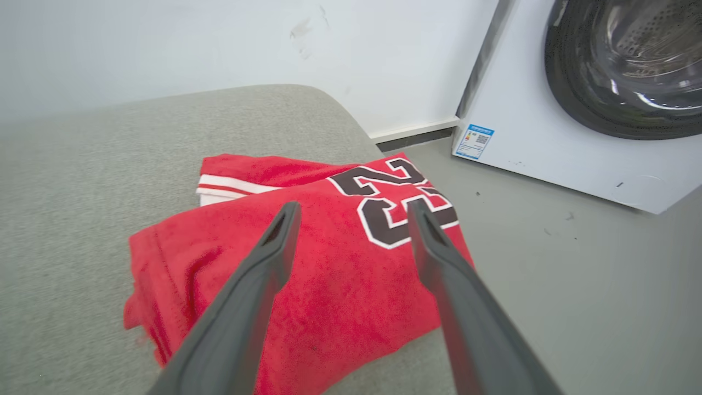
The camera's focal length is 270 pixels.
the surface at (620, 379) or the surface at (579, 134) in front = surface at (620, 379)
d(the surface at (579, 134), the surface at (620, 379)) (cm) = 55.8
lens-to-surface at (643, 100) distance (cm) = 55.6
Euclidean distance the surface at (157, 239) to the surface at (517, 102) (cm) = 79.7
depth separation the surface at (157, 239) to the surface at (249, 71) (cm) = 37.4
